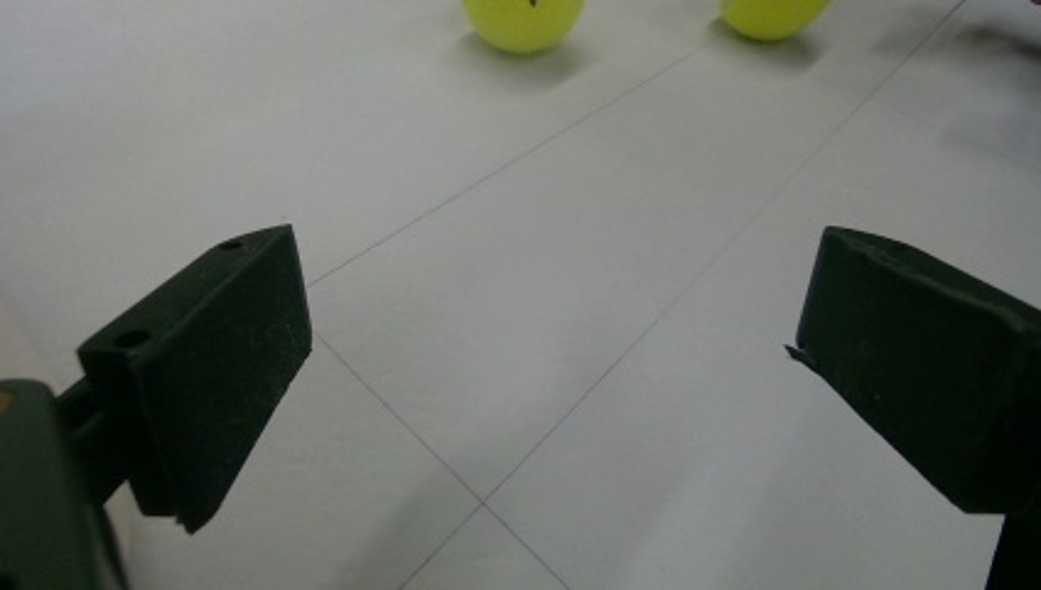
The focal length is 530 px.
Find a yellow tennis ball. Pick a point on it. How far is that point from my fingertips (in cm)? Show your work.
Where the fingertips would meet: at (543, 271), depth ≈ 10.8 cm
Yellow tennis ball: at (521, 25), depth ≈ 25.9 cm
Ahead = object depth − fingertip depth = 25.9 − 10.8 = 15.1 cm
Right of the fingertips ≈ -0.4 cm
Down from the fingertips ≈ -12.7 cm
Distance = √(ahead² + right² + down²) = √(15.1² + (-0.4)² + (-12.7)²) = 19.7 cm
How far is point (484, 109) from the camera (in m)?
0.253
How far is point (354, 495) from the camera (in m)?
0.135
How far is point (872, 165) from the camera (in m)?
0.253
